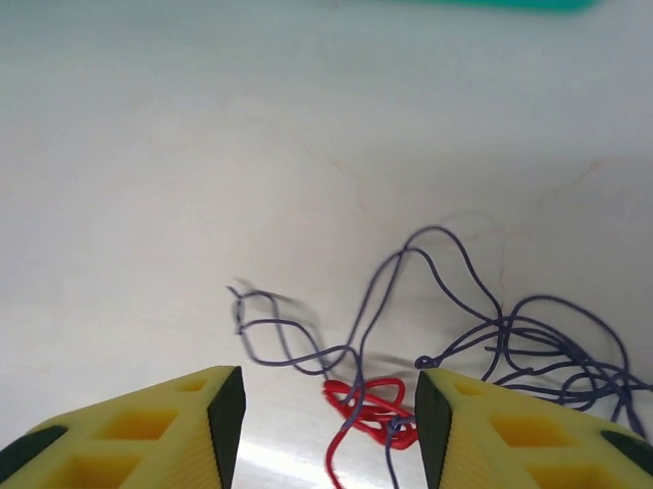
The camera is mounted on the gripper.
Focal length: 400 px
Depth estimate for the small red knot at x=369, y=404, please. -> 18.0 cm
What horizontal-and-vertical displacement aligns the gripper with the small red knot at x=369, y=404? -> right by 1.8 cm, down by 7.3 cm
